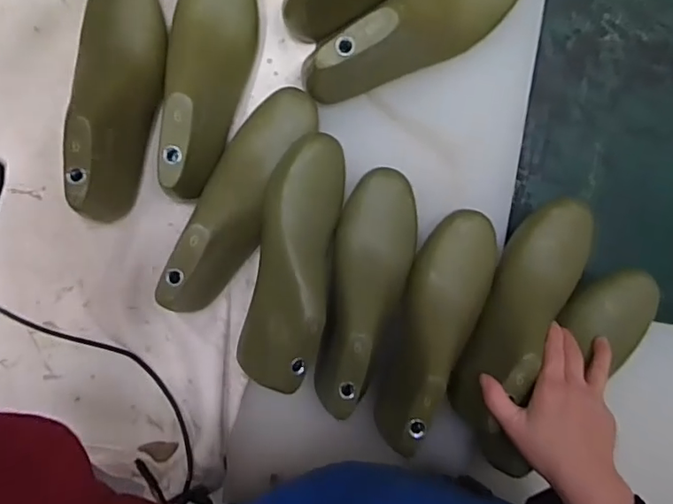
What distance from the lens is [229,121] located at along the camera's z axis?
1.726 ft

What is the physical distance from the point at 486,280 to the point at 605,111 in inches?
9.74

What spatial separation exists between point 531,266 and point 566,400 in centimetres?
12.2

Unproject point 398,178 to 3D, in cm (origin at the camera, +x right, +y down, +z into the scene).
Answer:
(5.8, -7.0, 52.1)

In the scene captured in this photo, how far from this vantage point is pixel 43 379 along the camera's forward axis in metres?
0.535

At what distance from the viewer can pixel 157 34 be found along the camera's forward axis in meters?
0.515

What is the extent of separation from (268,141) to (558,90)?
1.069 feet

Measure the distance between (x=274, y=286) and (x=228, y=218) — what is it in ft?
0.237

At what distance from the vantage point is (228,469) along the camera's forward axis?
56.8 cm

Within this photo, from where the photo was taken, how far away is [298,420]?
22.43 inches

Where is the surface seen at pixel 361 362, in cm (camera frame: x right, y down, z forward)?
(2.1, 9.5, 47.4)

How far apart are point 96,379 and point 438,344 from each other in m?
0.335

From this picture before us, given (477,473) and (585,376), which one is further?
(477,473)

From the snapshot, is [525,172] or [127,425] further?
[525,172]

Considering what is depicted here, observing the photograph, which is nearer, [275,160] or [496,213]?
[275,160]

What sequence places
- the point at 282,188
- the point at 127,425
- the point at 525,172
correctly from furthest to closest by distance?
the point at 525,172 > the point at 127,425 > the point at 282,188

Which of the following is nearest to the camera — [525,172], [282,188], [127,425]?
[282,188]

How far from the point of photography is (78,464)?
0.324 m

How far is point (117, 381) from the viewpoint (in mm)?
540

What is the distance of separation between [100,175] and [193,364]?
0.200m

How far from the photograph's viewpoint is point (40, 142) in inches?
20.79

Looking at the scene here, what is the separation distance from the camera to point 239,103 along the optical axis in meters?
0.532

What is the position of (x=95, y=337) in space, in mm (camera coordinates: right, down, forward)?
(-236, 84, 530)
